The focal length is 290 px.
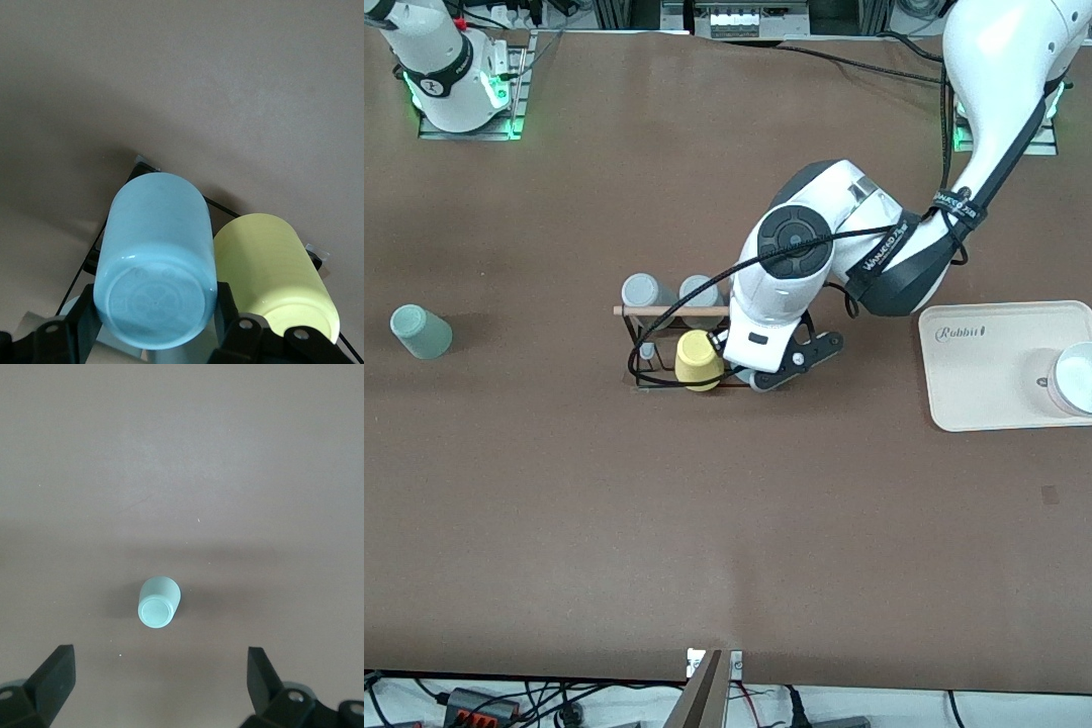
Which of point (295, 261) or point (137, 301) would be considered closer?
point (137, 301)

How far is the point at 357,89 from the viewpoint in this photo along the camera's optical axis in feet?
0.94

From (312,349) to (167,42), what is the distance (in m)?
0.26

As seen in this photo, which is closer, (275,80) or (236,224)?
(236,224)

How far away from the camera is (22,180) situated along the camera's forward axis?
0.29m

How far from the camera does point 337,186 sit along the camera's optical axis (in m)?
0.31

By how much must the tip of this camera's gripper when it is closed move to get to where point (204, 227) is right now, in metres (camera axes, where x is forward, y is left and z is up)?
(0.009, -0.027, 0.038)

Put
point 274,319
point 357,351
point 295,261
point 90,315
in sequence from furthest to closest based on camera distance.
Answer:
point 357,351 > point 295,261 > point 274,319 > point 90,315

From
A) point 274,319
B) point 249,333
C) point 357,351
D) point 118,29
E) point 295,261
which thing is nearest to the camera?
point 249,333

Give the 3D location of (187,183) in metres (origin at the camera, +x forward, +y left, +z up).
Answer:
(0.205, -0.004, -0.001)

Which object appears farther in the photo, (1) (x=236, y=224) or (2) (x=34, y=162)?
(2) (x=34, y=162)

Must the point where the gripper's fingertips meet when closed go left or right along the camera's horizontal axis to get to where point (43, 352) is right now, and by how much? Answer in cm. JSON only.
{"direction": "left", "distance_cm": 3.2}

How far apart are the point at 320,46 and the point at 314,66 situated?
0.02 m

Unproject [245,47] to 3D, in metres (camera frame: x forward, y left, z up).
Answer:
(0.272, -0.058, 0.124)

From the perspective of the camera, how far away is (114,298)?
136mm

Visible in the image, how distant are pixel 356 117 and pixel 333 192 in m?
0.08

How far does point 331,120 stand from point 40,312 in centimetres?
37.9

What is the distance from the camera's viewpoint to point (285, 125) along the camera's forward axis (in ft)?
0.96

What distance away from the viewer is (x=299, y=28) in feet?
0.89

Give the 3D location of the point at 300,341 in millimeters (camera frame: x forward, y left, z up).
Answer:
(101, -41, -55)

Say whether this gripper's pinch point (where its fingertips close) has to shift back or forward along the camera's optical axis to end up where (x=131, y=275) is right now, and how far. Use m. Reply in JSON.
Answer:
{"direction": "back", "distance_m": 0.028}

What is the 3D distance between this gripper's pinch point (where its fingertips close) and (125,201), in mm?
60

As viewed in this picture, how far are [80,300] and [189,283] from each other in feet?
0.17

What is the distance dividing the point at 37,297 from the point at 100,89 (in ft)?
0.79

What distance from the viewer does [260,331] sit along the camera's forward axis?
110 millimetres

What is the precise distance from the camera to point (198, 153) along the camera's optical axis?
0.30 meters

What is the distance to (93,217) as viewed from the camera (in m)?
0.31
